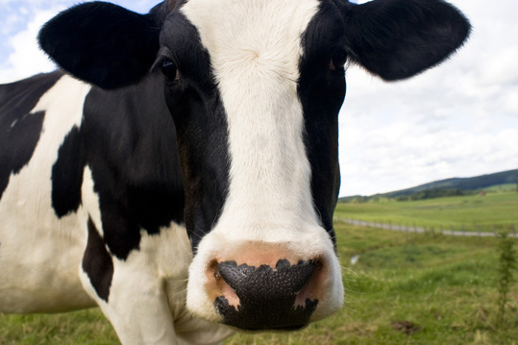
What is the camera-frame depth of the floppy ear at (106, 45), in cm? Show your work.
Opposite edges: (38, 42), (159, 42)
Actual size parallel to the image plane ≈ 17.9 cm
Apparent size = 159 - 38 = 121 px
Focal length ≈ 510 px
Distance from the camera = focal length · actual size / apparent size = 510 · 17.9 / 121 = 75.4 cm
